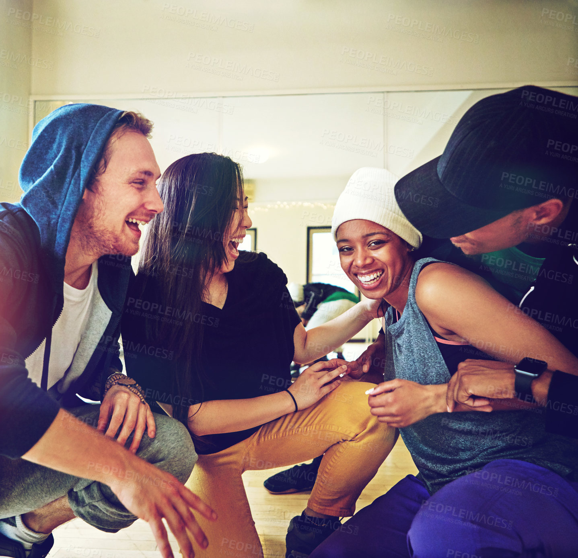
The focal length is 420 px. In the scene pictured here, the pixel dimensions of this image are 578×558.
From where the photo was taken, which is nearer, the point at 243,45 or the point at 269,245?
the point at 269,245

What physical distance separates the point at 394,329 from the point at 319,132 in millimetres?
864

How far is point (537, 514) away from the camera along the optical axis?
0.90m

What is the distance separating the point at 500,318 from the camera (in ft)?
3.20

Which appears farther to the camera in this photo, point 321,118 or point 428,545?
point 321,118

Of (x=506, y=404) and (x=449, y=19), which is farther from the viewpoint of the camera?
(x=449, y=19)

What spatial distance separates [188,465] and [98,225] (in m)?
0.68

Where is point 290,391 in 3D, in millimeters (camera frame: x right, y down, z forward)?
(5, 336, 1257)

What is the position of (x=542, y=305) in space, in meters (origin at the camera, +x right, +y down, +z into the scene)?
(0.62, 0.06, 1.03)

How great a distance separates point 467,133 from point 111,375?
1137mm

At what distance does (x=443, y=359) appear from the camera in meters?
1.08

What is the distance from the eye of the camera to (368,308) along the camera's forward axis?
1354mm

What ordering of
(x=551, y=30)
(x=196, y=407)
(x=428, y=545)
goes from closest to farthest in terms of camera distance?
(x=428, y=545)
(x=196, y=407)
(x=551, y=30)

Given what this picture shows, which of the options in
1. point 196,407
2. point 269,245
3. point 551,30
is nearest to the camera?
point 196,407

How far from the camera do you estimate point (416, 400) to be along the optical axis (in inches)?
43.0

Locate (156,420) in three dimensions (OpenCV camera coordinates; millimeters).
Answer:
(-354, 379, 1127)

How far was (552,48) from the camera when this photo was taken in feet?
5.74

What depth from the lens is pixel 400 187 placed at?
47.2 inches

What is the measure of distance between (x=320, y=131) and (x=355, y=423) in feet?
3.55

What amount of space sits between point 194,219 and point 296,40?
3.82ft

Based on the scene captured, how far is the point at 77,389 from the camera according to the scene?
3.91 ft

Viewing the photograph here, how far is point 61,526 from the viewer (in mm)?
1285

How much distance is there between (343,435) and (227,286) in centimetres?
56
